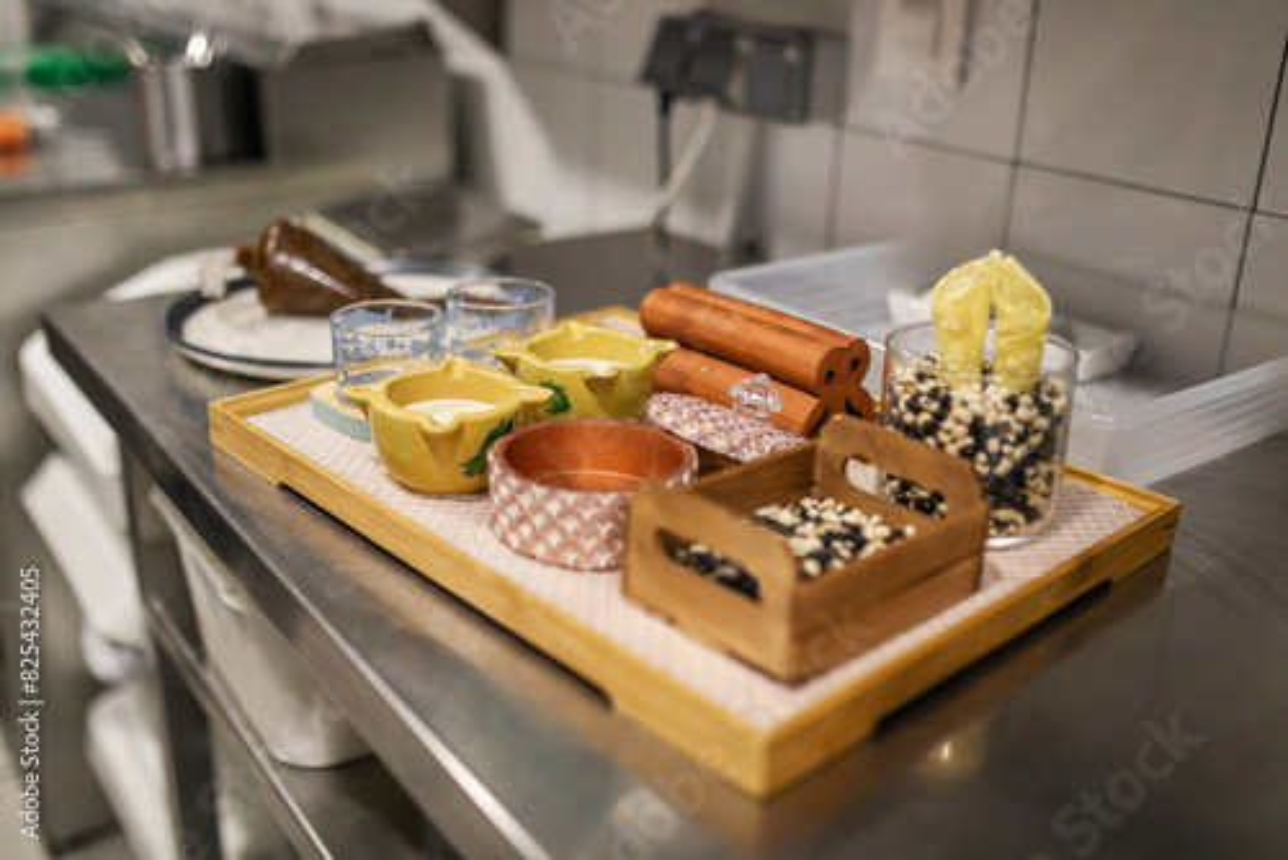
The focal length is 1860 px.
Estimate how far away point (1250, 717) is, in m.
0.951
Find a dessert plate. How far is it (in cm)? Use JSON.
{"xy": [284, 333], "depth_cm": 132.9}
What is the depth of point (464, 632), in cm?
96.6
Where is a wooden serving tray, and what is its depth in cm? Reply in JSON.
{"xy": [634, 665], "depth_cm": 88.4}
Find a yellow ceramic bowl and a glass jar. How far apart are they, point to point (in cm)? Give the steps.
Yellow ceramic bowl: pixel (444, 423), depth ≈ 101.5 cm
Glass jar: pixel (985, 426), depth ≈ 98.8 cm
Gap in the image plane ≈ 29.0 cm
Depth gap = 101.5 − 98.8 = 2.7 cm
Total distance = √(gap in the image plane² + depth gap²) = √(29.0² + 2.7²) = 29.1 cm
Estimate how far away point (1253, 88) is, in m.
1.232
